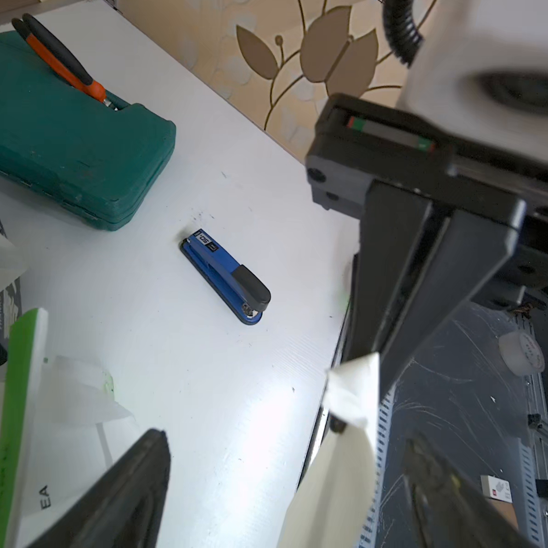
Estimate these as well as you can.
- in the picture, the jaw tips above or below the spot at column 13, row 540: above
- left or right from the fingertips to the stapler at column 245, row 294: left
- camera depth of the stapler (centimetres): 43
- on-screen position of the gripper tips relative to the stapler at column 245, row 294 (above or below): below
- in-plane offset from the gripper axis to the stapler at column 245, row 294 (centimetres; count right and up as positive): (-6, -13)
